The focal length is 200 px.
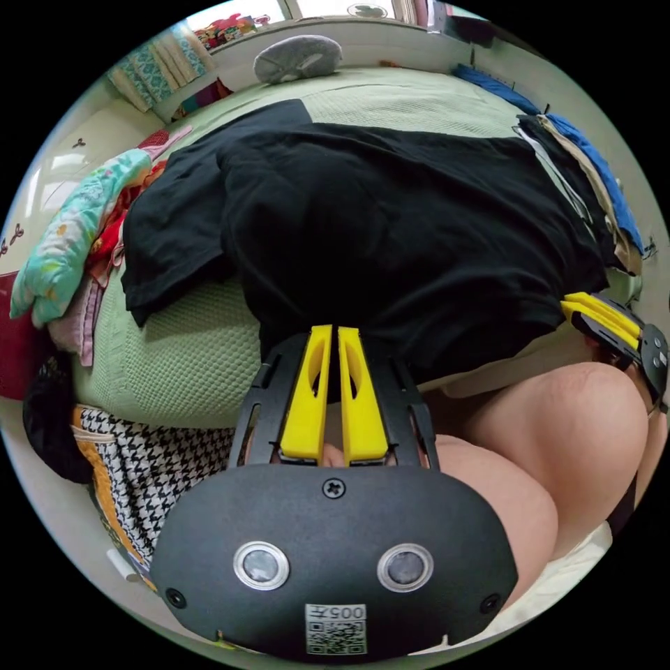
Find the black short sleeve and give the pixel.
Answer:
(391, 230)

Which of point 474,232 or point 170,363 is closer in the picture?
point 474,232

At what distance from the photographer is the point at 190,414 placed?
22.3 centimetres

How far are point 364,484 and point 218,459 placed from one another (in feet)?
2.08

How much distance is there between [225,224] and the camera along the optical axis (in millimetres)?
143

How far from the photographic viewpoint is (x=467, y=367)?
196 mm

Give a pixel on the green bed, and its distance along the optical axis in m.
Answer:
(188, 342), 0.206 m

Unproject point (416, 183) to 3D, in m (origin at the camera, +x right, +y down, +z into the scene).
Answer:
(0.090, -0.176, 0.170)

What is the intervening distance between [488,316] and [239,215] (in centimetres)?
26.6

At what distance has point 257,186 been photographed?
13.9cm

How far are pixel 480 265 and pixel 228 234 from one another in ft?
0.82

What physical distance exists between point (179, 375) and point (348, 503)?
26.7 centimetres

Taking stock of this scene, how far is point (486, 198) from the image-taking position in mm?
160

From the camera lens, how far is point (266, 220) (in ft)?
0.46

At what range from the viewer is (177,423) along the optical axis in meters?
0.24

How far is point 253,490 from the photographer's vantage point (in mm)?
44

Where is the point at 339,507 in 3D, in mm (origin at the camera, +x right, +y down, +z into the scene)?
(1, 47, 42)

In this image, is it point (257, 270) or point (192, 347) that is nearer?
point (257, 270)
